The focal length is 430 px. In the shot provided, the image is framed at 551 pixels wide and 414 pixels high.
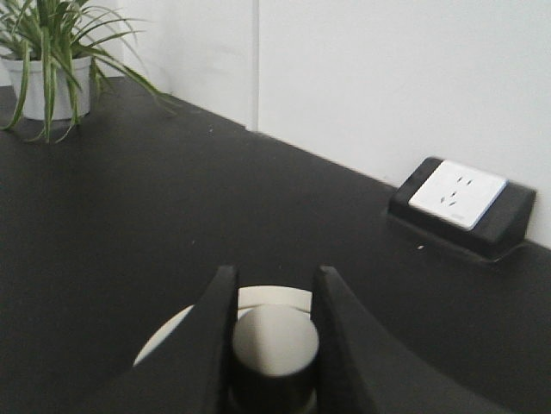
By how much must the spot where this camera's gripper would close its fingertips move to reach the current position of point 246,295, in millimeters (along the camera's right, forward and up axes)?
(-10, 27, -6)

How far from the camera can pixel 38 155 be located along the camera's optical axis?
740 mm

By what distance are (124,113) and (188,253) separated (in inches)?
25.18

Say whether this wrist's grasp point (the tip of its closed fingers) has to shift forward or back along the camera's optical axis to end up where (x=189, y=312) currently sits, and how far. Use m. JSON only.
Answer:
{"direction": "back", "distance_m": 0.032}

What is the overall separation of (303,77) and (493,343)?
1.811 feet

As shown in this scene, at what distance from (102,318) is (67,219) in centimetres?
21.0

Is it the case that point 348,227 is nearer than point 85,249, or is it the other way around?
point 85,249

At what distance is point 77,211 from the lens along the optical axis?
0.565 m

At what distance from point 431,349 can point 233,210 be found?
1.021ft

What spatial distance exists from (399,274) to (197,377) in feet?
1.387

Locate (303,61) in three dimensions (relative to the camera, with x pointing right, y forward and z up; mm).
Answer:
(49, 774, 235)

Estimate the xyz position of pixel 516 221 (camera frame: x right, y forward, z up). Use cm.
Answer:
(27.9, 50.0, -3.5)

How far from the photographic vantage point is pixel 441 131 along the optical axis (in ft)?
1.958

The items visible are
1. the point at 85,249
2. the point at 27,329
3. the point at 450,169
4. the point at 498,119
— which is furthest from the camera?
the point at 450,169

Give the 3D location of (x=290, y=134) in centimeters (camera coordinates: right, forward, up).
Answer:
(2.9, 85.1, 11.4)

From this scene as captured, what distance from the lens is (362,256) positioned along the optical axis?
1.611 feet

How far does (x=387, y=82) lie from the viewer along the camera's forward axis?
0.645 m

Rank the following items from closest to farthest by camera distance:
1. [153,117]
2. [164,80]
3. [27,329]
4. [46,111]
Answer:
[27,329] → [46,111] → [153,117] → [164,80]

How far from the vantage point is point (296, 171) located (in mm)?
720

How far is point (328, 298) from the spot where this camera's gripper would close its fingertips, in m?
0.026

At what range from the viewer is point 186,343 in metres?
0.079

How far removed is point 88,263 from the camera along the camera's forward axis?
1.507ft

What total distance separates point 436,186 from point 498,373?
26.4 cm

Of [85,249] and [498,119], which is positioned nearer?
[85,249]

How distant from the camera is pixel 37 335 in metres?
0.361

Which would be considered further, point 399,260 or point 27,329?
point 399,260

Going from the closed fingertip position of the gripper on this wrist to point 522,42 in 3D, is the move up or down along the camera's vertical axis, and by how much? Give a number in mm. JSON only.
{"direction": "up", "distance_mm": 199}
